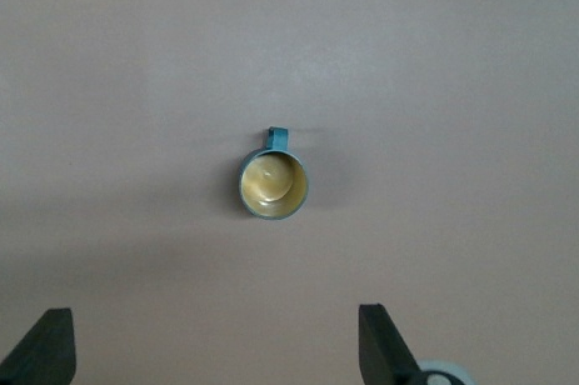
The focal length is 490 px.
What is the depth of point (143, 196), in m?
0.65
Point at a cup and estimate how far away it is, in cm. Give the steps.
Pixel: (274, 181)
Opposite edges: (239, 189), (300, 163)
Span in the image = sqrt((300 - 239)^2 + (189 - 163)^2) = 66 px
True span ≈ 8.7 cm
Depth = focal length * true span / span in the image = 490 * 8.7 / 66 = 64.6 cm
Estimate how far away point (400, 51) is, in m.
0.66
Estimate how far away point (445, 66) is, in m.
0.66
